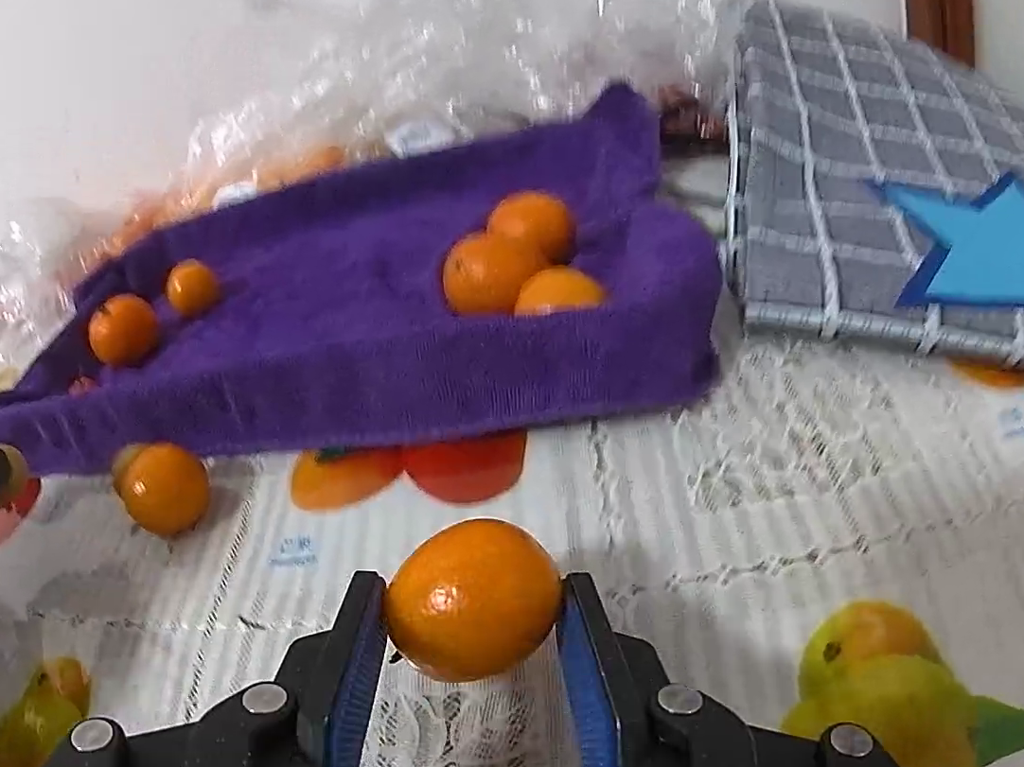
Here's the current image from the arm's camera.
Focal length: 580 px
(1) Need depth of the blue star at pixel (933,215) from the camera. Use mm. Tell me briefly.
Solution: The blue star at pixel (933,215) sits 187 mm from the camera.
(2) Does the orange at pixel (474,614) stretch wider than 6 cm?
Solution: No.
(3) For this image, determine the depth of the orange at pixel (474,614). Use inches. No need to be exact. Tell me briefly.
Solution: In camera coordinates, the orange at pixel (474,614) has a depth of 4 in.
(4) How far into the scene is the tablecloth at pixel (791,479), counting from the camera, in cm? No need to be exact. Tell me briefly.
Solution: Relative to the camera, the tablecloth at pixel (791,479) sits at a depth of 15 cm.
